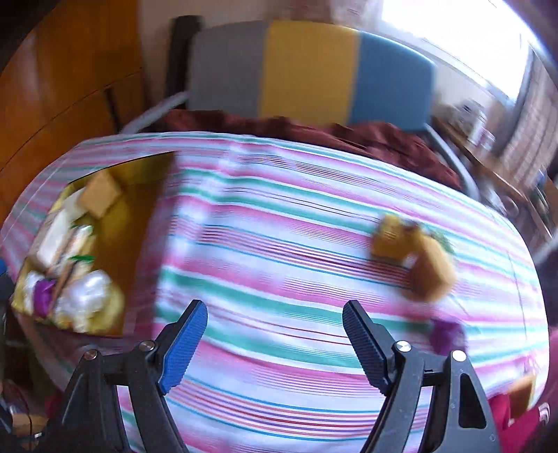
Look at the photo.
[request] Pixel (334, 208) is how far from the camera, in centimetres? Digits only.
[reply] 29.3
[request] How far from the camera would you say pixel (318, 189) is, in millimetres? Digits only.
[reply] 316
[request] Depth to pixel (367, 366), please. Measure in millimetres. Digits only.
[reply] 73
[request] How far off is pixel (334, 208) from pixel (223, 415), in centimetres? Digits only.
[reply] 28.4
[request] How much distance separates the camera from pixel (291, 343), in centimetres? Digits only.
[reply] 18.3
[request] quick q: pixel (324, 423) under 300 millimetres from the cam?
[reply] Yes
